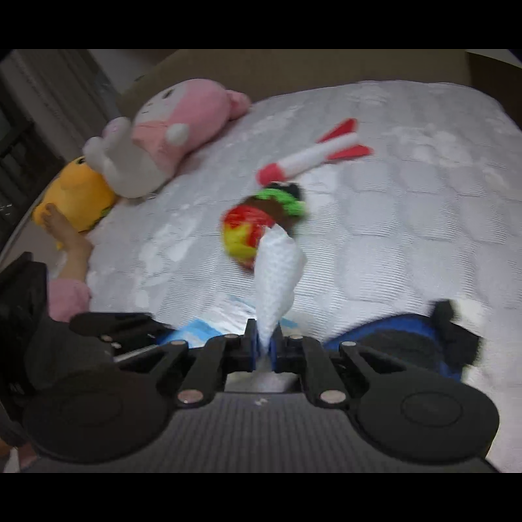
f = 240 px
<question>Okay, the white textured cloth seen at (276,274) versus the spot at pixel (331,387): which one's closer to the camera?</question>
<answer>spot at pixel (331,387)</answer>
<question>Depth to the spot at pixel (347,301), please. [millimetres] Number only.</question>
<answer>212</answer>
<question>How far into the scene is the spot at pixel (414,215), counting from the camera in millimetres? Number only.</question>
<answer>228</answer>
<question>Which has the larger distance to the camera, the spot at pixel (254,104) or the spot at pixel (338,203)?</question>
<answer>spot at pixel (254,104)</answer>
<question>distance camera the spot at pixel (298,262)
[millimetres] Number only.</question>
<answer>109</answer>
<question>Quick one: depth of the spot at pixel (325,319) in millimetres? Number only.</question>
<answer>212</answer>
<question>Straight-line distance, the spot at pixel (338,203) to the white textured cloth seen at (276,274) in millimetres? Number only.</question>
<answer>212</answer>
